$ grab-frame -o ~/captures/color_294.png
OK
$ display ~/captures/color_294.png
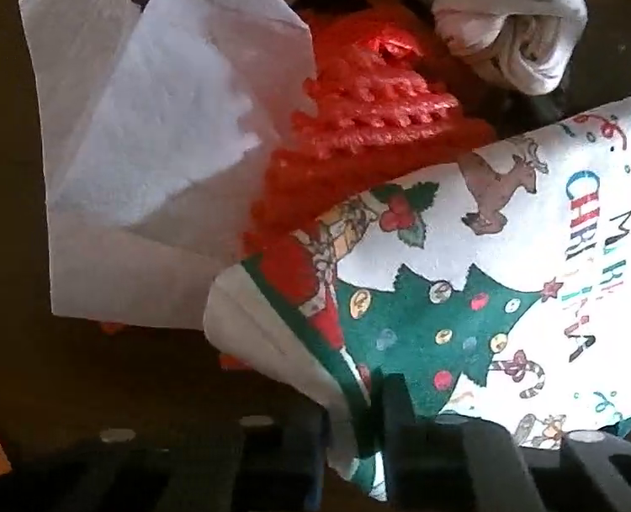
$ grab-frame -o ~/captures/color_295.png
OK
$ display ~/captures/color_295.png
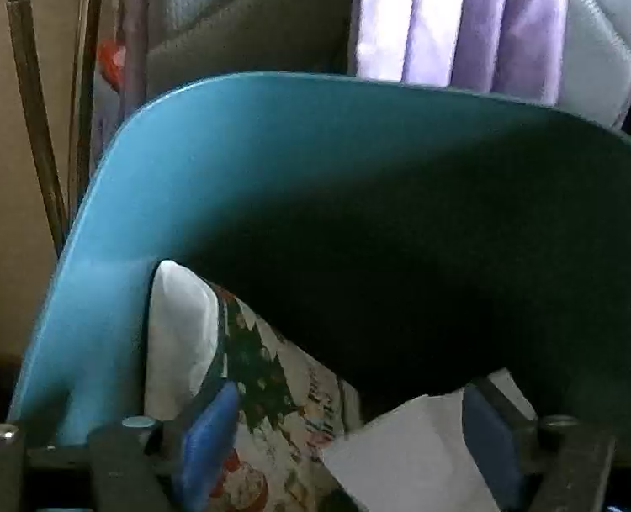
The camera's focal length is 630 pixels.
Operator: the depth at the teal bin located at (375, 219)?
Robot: 11.7 inches
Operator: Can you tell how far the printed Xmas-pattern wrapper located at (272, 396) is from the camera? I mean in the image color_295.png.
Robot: 11.4 inches
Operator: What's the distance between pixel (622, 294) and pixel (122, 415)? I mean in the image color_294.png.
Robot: 7.8 inches
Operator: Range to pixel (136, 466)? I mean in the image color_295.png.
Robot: 3.3 inches
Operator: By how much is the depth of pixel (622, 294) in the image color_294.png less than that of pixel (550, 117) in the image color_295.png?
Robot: 3.5 inches
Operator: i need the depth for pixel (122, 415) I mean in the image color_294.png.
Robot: 10.0 inches
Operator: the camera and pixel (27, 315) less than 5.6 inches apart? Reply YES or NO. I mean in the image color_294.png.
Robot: NO
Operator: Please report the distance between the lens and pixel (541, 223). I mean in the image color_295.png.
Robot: 11.2 inches
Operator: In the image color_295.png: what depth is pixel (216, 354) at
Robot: 9.8 inches
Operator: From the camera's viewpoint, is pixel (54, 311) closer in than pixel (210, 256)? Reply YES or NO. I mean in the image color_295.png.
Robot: YES
